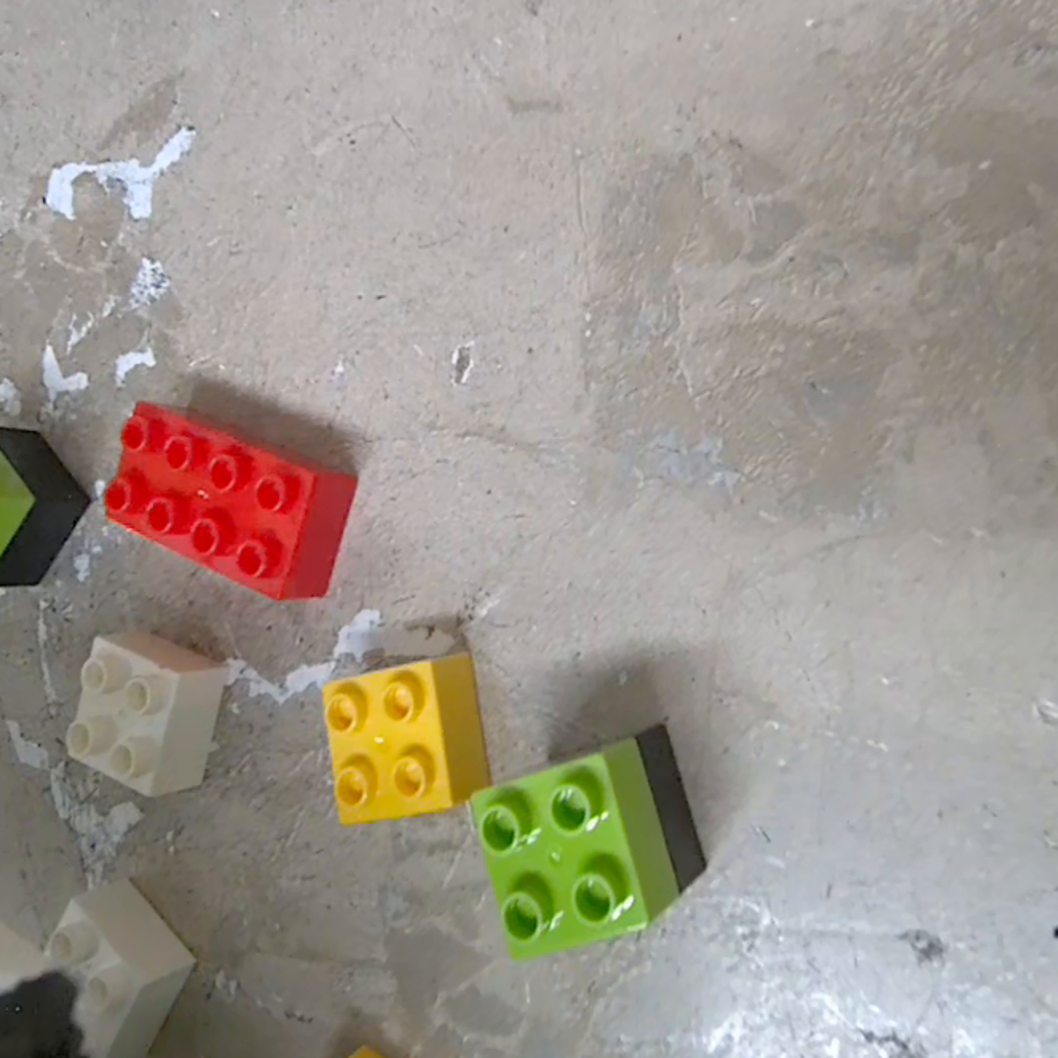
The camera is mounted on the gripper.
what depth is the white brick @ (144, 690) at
11.1in
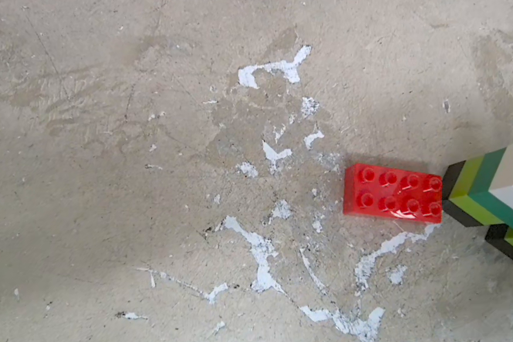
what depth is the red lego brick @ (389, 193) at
10.5in
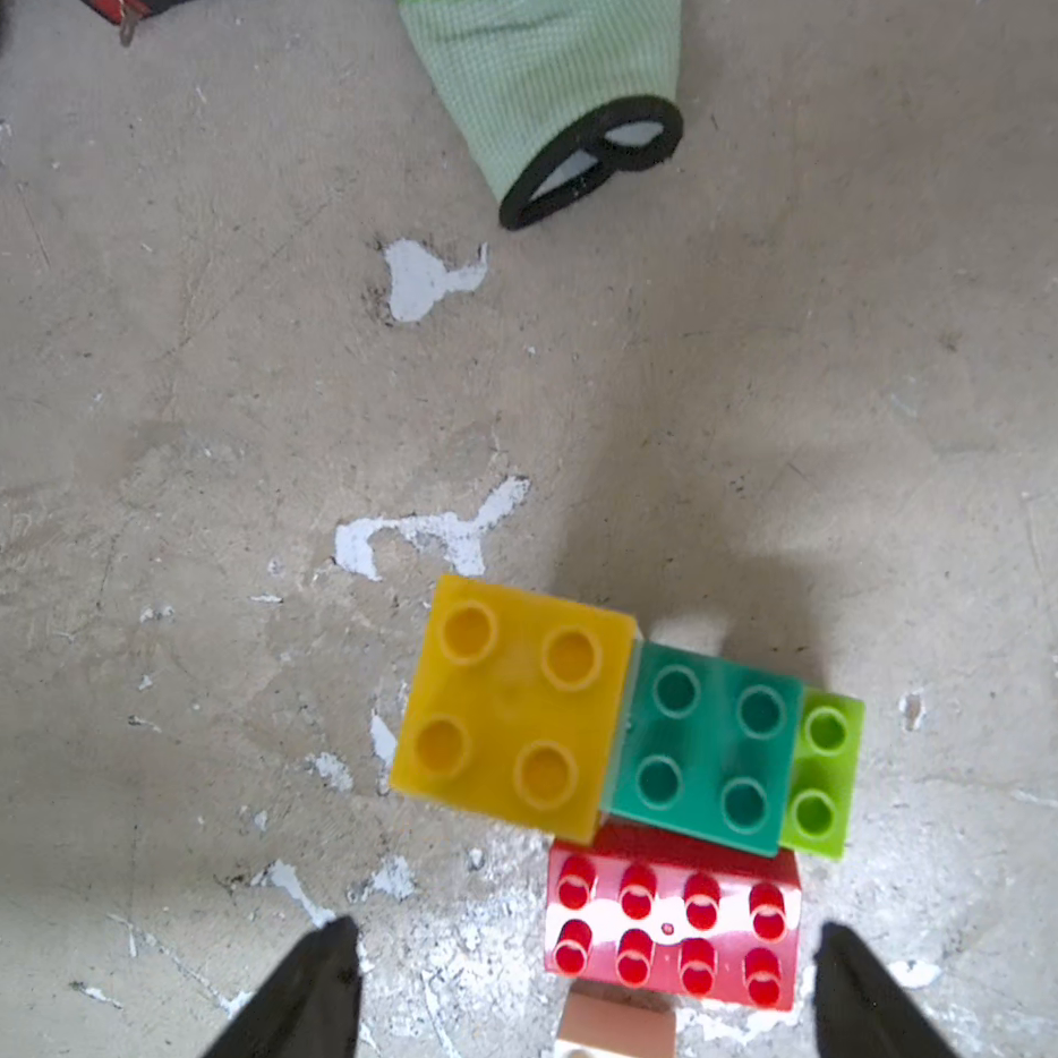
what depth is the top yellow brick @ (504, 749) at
4.5in
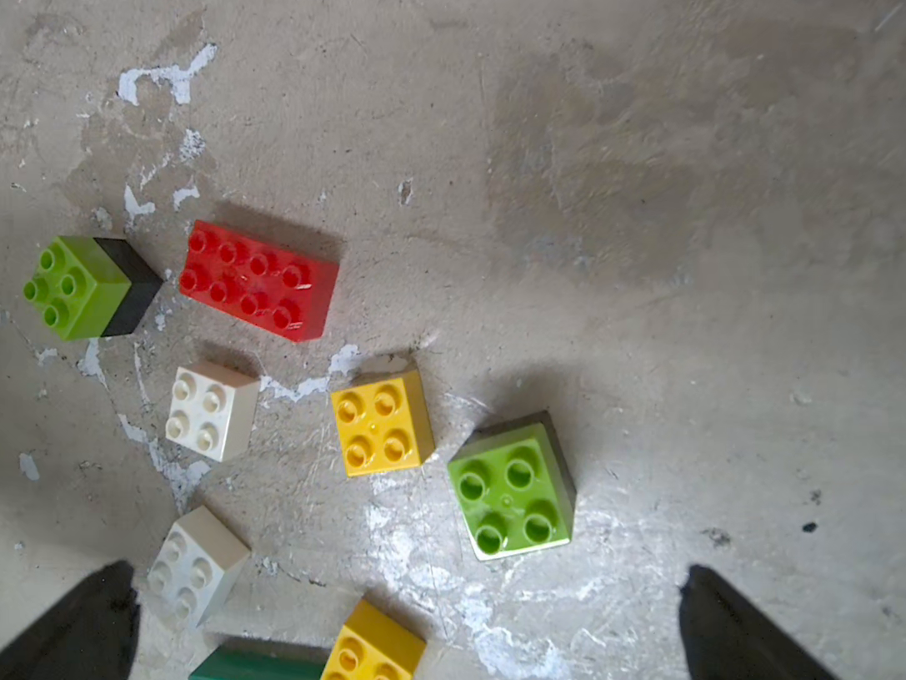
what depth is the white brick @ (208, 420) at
9.6in
